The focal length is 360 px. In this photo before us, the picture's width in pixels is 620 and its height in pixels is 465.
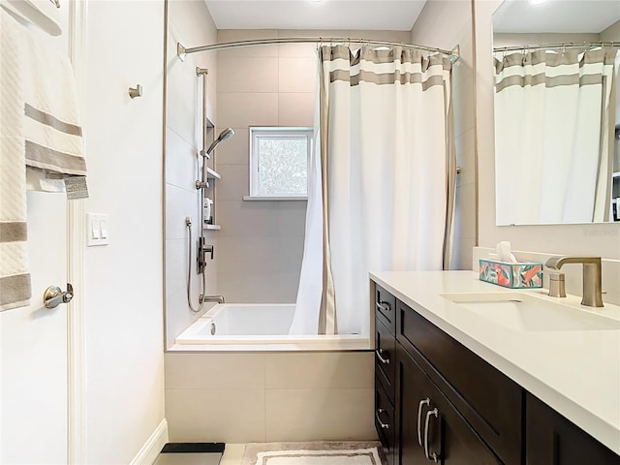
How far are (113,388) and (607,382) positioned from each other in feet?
4.90

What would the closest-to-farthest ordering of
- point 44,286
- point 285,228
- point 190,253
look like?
1. point 44,286
2. point 190,253
3. point 285,228

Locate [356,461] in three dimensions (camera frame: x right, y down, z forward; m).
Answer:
(0.22, 1.07, 1.69)

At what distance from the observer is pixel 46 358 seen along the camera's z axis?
3.33 feet

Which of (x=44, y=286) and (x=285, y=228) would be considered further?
(x=285, y=228)

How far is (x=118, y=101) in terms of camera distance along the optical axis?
1.40 m

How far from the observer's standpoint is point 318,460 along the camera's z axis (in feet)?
5.57

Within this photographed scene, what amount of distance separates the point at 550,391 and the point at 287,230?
8.35 feet

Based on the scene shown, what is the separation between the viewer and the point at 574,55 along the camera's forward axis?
49.2 inches

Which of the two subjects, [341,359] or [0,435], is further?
[341,359]

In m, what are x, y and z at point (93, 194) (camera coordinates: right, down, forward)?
(-0.75, -0.13, 1.24)

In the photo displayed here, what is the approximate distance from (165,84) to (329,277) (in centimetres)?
133

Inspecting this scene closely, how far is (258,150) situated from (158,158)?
1.35m

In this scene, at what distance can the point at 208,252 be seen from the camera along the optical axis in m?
2.67

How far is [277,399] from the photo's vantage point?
1.84m

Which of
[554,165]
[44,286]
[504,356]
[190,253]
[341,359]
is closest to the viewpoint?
[504,356]

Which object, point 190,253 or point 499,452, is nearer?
point 499,452

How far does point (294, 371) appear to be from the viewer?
1.83m

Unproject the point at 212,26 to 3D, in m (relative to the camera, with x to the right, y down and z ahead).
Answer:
(-0.76, -1.60, 2.79)

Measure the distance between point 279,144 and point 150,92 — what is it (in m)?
1.47

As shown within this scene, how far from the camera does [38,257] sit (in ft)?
3.23

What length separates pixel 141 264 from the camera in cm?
161

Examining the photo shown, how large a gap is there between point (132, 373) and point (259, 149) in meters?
2.06
